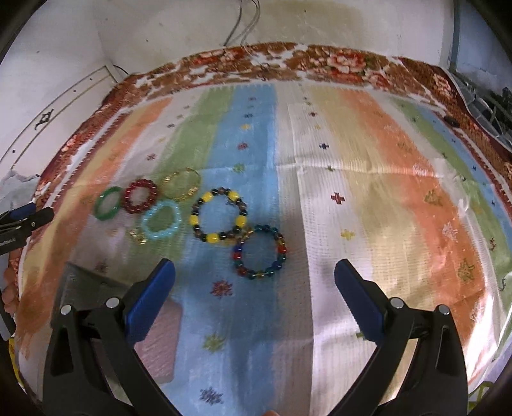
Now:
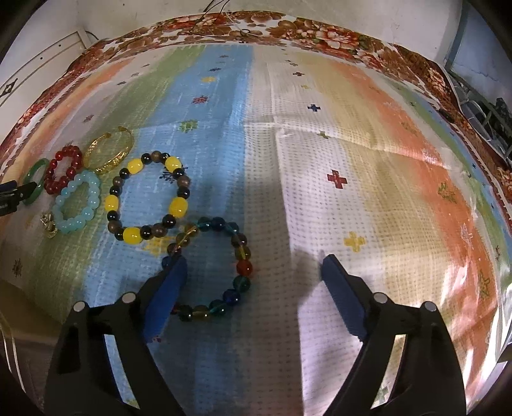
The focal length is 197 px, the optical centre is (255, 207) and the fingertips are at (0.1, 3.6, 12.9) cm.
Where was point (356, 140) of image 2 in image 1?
[355, 168]
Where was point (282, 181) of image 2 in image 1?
[301, 202]
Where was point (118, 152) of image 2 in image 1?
[190, 186]
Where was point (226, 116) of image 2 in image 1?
[264, 160]
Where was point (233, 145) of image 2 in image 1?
[270, 181]
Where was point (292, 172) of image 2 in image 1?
[308, 196]
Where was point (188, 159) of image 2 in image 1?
[242, 191]
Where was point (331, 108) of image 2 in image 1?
[337, 144]
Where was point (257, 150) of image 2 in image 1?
[286, 183]
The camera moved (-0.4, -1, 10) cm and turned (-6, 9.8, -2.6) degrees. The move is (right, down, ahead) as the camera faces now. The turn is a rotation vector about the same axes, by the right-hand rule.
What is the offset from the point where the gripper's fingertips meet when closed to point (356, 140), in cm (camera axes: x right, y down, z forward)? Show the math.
Match in image 1: (355, 168)
Lens distortion: large, but it has little effect on this depth
Without the rotation = (355, 168) rotated by (6, -9.8, 2.6) degrees = (319, 153)
Parallax in x = 319 - 356 = -37 px
Pixels from centre = 319 - 255 = 64 px
Depth = (focal length · move right - pixels from centre · move ahead) / parallax = (197 · (-0.4) - 64 · 10) / (-37) = (-78.8 - 640) / (-37) = -718.8 / (-37) = 19.4 cm
Right of the camera ≈ 11.5 cm
Down from the camera ≈ -7.6 cm
Offset = (right, down, depth) - fingertips = (11.5, -7.6, 19.4) - (0.1, 3.6, 12.9) = (11.4, -11.2, 6.5) cm
Between the fingers? no
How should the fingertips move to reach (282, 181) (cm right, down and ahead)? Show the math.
Match in image 1: (301, 202)
Lens distortion: too large to triangulate
Depth ≈ 14.8 cm
Right of the camera = (x - centre x) · depth / focal length = (282 - 255) · 14.8 / 197 = 2.0 cm
Down from the camera = (y - centre y) · depth / focal length = (181 - 207) · 14.8 / 197 = -2.0 cm
Offset = (right, down, depth) - fingertips = (2.0, -2.0, 14.8) - (0.1, 3.6, 12.9) = (1.9, -5.6, 1.9) cm
Between the fingers? no
